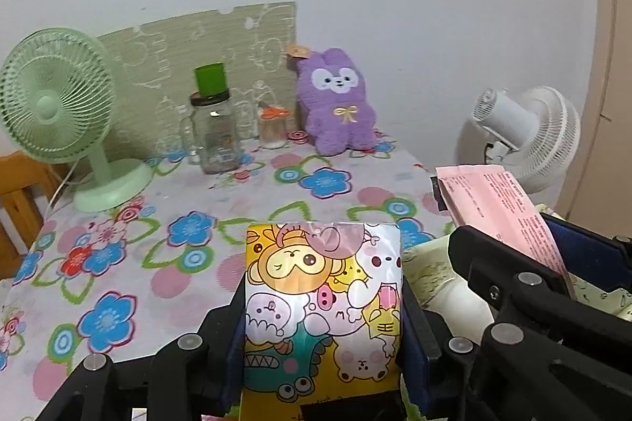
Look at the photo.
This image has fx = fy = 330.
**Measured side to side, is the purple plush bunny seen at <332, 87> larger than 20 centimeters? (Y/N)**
N

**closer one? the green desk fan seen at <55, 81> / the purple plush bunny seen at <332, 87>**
the green desk fan

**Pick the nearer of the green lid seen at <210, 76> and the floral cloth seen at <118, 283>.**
the floral cloth

